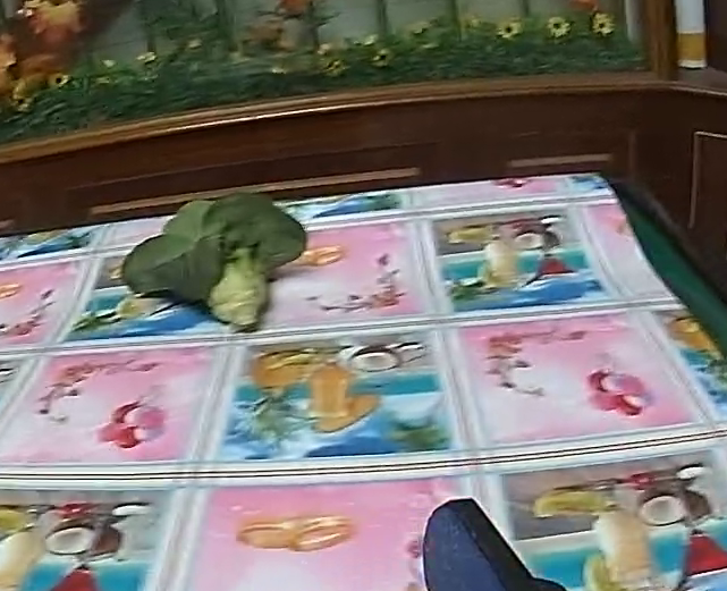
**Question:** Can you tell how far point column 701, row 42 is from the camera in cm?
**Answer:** 141 cm

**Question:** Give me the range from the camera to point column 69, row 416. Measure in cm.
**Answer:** 41 cm

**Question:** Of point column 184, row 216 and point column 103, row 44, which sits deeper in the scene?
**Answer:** Point column 103, row 44

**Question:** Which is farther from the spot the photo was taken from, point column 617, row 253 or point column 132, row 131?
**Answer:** Point column 132, row 131

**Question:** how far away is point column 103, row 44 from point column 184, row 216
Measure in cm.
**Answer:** 97 cm

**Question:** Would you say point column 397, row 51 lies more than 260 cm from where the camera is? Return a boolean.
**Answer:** False

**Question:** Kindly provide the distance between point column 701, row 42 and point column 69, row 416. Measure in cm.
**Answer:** 156 cm

